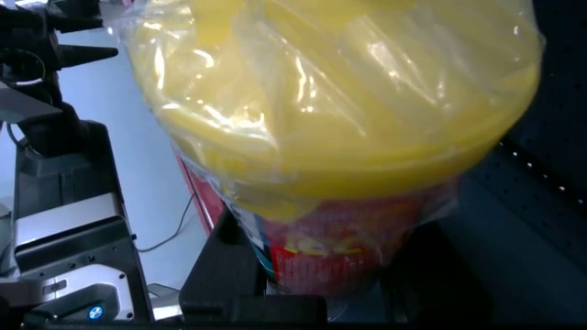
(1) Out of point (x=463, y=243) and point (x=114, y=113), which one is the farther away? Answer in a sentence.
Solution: Point (x=114, y=113), it's more distant.
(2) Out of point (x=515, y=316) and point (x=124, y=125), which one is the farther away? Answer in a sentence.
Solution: Point (x=124, y=125), it's more distant.
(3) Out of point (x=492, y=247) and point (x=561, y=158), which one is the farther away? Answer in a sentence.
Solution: Point (x=492, y=247), it's more distant.
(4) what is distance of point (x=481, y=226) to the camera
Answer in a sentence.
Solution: It's about 32.2 cm away.
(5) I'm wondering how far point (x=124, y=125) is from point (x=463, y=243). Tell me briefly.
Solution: Somewhere around 162.2 cm.
